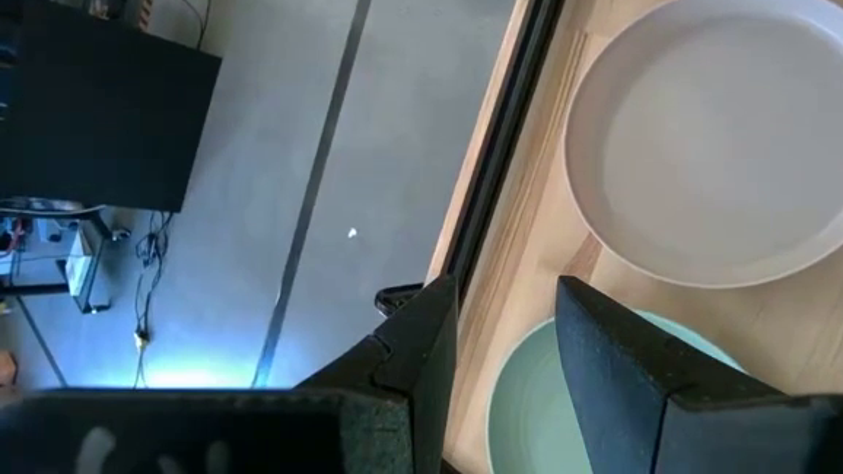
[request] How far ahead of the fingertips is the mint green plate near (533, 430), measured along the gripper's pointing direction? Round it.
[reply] 18 centimetres
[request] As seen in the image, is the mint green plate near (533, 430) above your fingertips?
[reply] no
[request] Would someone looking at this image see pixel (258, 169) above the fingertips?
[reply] yes
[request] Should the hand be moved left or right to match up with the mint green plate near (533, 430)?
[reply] right
